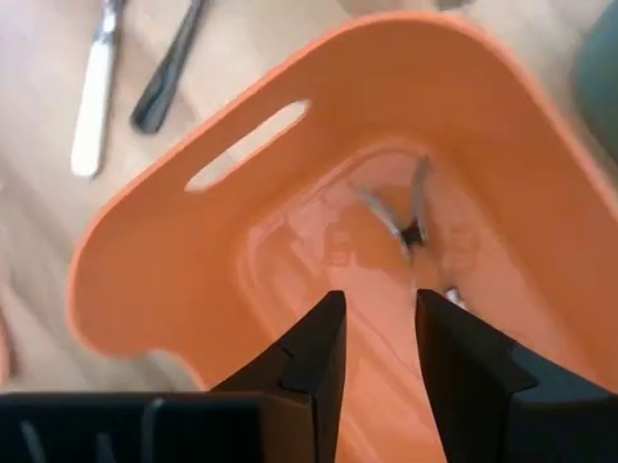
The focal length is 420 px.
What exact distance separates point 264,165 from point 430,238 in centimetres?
10.8

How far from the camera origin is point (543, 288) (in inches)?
8.90

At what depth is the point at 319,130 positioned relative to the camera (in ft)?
0.671

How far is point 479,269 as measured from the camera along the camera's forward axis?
0.239 metres

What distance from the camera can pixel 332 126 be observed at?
8.23 inches

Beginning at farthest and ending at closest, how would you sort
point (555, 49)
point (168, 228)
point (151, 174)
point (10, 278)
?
1. point (10, 278)
2. point (555, 49)
3. point (168, 228)
4. point (151, 174)

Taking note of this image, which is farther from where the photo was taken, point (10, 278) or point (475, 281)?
point (10, 278)

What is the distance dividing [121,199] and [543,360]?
0.468 ft

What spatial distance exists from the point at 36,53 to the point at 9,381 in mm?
230

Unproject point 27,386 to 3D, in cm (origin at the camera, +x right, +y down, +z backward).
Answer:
(-20.0, 11.1, -31.5)

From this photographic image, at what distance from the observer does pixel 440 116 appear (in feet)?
0.655

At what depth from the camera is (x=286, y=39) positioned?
258mm

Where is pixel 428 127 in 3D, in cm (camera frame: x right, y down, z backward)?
(6.5, -5.7, -22.4)

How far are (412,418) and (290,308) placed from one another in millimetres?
103

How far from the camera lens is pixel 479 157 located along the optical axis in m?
0.201

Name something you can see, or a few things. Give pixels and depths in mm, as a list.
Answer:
- orange bin [169, 257]: 207 mm

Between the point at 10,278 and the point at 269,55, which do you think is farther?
the point at 10,278

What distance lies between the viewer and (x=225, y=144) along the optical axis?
0.533 ft
